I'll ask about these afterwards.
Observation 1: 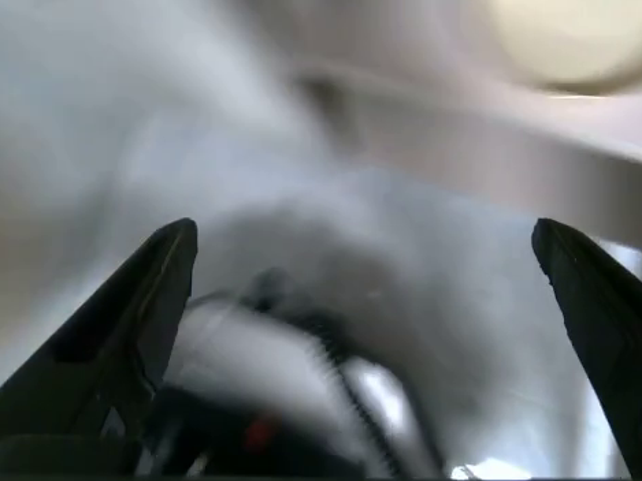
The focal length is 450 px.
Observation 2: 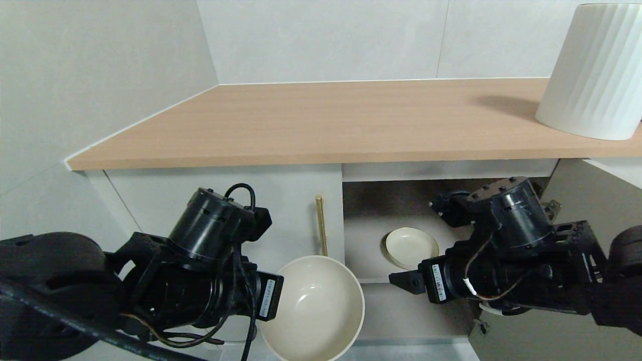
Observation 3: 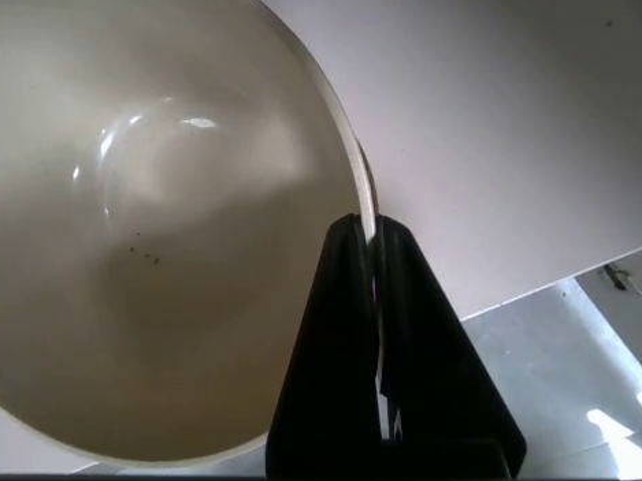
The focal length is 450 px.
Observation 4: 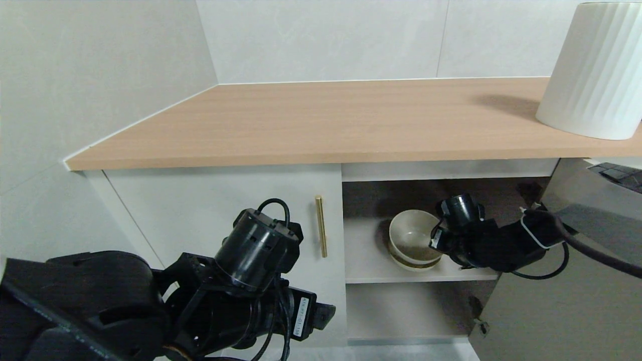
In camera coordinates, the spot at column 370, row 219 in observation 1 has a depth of 76 centimetres.
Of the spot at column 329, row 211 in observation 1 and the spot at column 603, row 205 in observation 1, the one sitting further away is the spot at column 329, row 211 in observation 1.
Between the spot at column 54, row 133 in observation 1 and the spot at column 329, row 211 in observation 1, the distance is 44 centimetres.
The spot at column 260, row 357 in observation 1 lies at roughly 54 centimetres from the camera.
